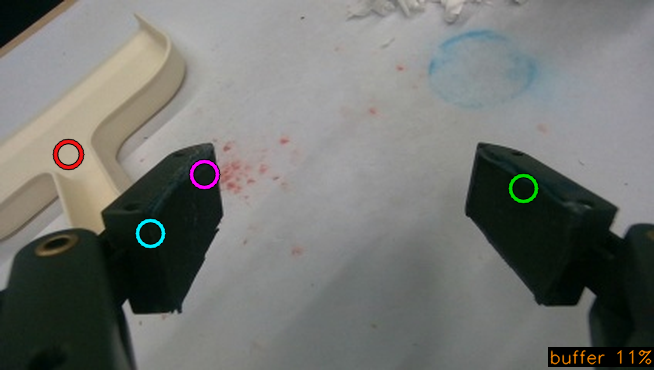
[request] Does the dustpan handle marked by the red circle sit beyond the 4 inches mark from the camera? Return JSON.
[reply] {"estimate": true}
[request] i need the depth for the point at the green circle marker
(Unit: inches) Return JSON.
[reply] {"estimate_in": 3.0}
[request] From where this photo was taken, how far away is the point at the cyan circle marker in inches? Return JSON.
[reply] {"estimate_in": 2.7}
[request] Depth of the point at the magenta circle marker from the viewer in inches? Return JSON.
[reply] {"estimate_in": 3.7}
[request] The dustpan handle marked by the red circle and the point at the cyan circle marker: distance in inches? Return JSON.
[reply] {"estimate_in": 7.7}
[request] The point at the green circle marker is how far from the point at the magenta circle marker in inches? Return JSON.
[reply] {"estimate_in": 3.3}
